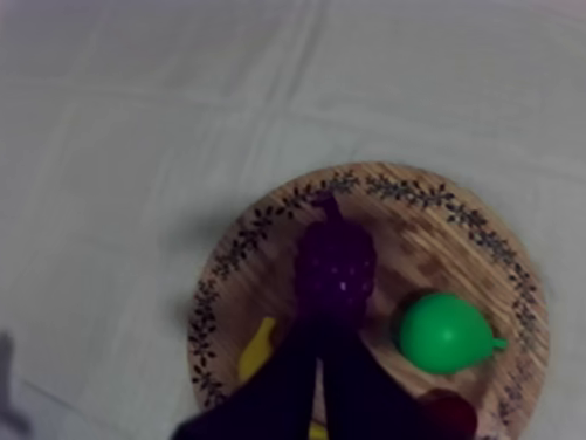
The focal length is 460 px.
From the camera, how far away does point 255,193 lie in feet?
1.334

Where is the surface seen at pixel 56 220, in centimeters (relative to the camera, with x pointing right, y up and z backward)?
(-24.9, 0.0, -43.2)

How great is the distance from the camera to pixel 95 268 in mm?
413

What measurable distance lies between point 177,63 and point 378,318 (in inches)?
12.82

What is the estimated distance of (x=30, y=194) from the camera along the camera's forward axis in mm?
445

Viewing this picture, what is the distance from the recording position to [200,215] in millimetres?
409

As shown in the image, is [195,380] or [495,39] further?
[495,39]

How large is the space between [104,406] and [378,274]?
0.935 ft

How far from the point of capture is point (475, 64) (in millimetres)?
406

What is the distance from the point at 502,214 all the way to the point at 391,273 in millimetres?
113

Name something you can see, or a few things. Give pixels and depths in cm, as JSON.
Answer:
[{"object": "board", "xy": [482, 239], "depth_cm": 36.1}, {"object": "grapes", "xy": [335, 262], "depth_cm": 33.4}]

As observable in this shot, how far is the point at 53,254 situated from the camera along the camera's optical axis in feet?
1.391

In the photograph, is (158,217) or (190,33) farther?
(190,33)

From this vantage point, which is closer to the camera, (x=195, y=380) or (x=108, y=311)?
(x=195, y=380)

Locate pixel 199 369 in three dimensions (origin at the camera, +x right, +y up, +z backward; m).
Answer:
(-0.082, -0.127, -0.370)

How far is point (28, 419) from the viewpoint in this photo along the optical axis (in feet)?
1.275

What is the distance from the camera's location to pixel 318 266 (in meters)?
0.337

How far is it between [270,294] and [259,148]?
13.4 centimetres
